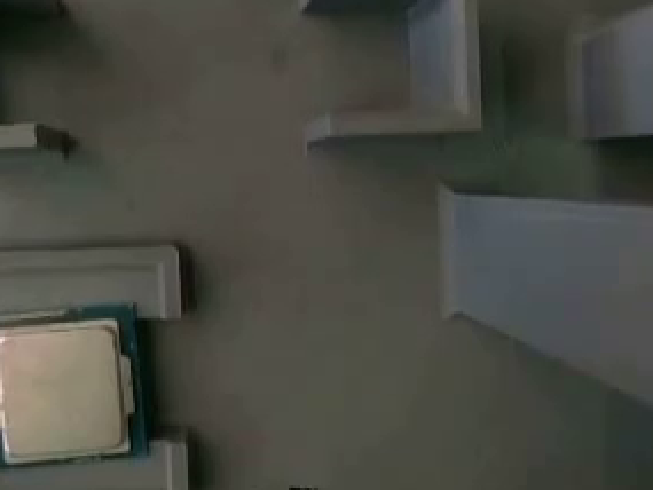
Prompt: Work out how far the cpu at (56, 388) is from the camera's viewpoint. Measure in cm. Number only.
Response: 21.1

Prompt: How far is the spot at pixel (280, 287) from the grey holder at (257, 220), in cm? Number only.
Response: 1.8

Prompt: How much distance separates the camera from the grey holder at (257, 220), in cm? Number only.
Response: 22.8

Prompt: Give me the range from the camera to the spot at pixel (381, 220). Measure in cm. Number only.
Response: 23.3

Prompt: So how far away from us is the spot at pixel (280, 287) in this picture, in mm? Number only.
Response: 231

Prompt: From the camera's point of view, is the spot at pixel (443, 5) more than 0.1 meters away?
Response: yes

